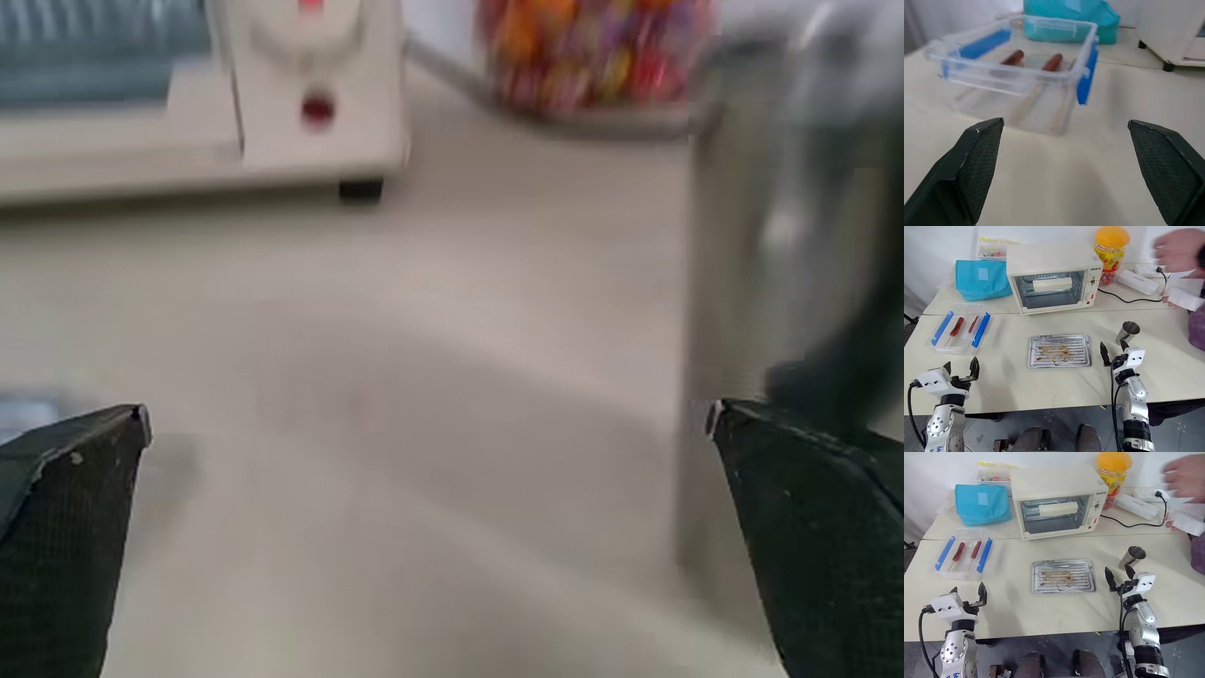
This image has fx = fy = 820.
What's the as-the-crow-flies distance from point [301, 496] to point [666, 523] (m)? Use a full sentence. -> The vector from point [301, 496] to point [666, 523] has a length of 0.074 metres.
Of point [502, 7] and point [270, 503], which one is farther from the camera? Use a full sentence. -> Between point [502, 7] and point [270, 503], the one that lies farther from the camera is point [502, 7].
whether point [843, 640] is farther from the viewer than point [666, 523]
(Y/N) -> N
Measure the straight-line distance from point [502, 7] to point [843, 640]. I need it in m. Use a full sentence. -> The distance separating point [502, 7] and point [843, 640] is roughly 0.410 metres.
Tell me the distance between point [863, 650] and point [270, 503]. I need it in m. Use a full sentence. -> In the real scene, point [863, 650] and point [270, 503] are separated by 0.121 metres, point to point.
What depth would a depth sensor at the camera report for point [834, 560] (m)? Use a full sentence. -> The z-distance from the camera to point [834, 560] is 0.077 metres.
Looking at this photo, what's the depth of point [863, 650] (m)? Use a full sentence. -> Point [863, 650] is at a depth of 0.072 metres.
